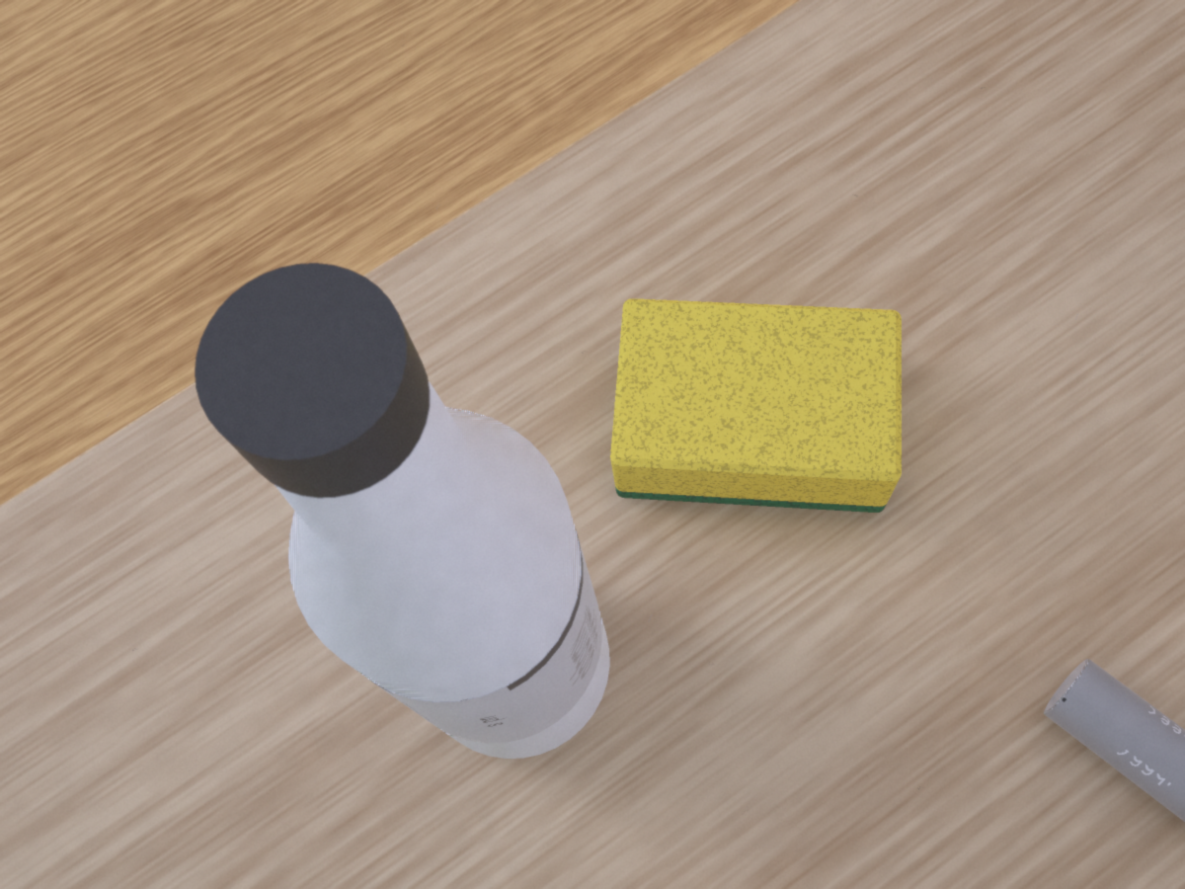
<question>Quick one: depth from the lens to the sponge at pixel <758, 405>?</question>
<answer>It's about 14.8in away.</answer>
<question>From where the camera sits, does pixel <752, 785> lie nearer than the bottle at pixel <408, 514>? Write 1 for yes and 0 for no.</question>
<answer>0</answer>
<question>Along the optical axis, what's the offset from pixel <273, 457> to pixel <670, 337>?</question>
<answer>Approximately 8.6in.</answer>
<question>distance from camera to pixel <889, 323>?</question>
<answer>About 15.0in.</answer>
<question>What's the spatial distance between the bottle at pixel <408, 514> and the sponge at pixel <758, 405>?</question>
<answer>Somewhere around 7.7in.</answer>
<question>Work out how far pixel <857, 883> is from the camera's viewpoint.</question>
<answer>Roughly 14.1in from the viewpoint.</answer>
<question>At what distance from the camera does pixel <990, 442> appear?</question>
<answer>That's 15.8in.</answer>
